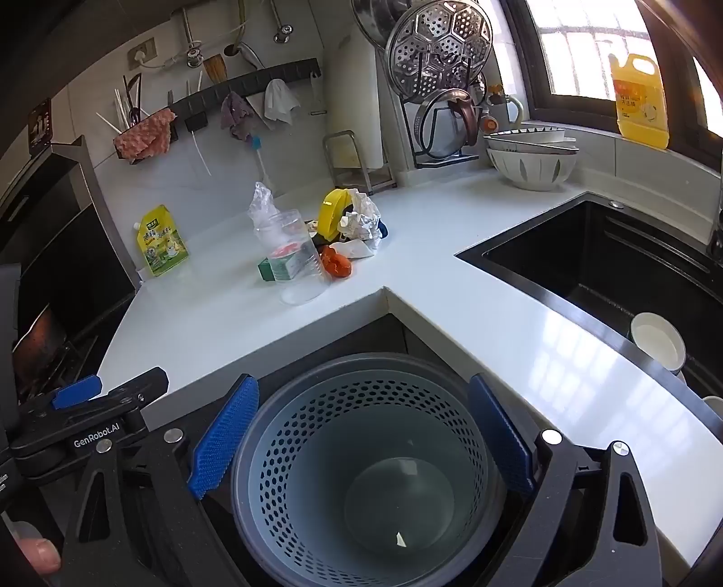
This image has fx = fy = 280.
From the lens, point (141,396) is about 11.8 centimeters away.
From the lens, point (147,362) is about 29.5 centimeters away.
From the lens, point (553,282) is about 42.5 centimeters away.
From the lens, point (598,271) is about 42.9 centimeters away.
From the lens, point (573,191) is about 43.2 centimeters away.
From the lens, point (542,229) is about 34.5 centimeters away.
